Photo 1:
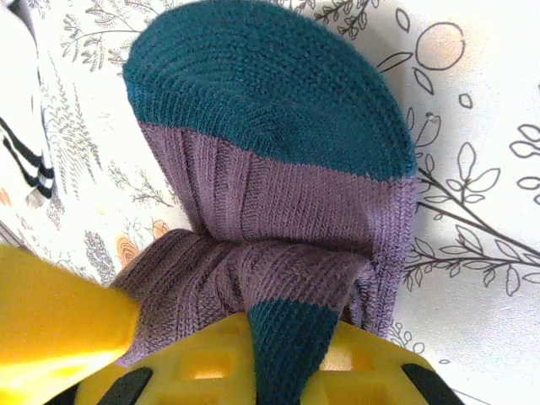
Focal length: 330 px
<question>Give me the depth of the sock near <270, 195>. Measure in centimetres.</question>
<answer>9.3 cm.</answer>
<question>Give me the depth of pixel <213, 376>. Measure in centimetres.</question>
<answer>6.9 cm.</answer>
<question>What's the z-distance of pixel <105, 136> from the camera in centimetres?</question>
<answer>17.2 cm.</answer>
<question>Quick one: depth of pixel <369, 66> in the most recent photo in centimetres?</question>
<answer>6.6 cm.</answer>
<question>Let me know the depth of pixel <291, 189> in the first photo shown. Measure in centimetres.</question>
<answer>8.9 cm.</answer>
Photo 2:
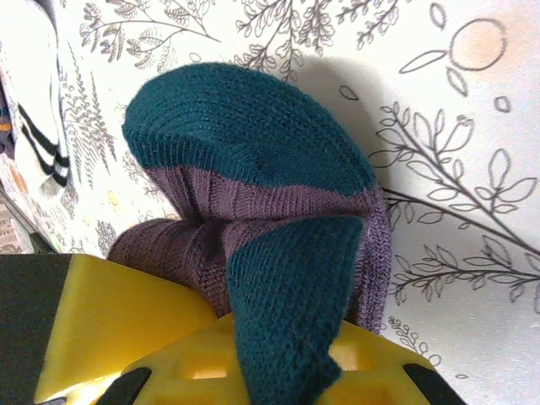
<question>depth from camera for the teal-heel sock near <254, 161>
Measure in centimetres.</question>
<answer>8.9 cm.</answer>
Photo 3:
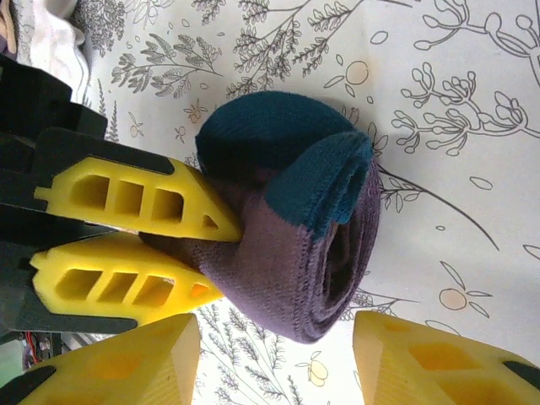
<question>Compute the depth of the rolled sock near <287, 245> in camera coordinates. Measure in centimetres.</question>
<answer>9.2 cm.</answer>
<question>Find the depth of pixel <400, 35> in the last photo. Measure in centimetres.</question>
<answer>11.4 cm.</answer>
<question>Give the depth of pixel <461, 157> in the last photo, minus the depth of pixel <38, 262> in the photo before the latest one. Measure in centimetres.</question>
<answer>2.6 cm.</answer>
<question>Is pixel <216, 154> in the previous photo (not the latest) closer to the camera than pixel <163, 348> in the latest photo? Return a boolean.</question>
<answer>False</answer>
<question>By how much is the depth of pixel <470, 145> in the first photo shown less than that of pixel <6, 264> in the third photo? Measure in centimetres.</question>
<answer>3.2 cm.</answer>
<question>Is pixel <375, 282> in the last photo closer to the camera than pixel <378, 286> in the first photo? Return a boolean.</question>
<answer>False</answer>
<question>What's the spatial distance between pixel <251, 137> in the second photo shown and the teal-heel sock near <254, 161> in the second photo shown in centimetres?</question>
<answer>0.7 cm.</answer>
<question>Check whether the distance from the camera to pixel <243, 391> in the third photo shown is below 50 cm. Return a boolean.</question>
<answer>True</answer>
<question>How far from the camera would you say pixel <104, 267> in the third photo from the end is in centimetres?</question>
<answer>25.3 cm.</answer>
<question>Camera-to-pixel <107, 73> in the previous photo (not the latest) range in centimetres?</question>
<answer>16.2 cm.</answer>
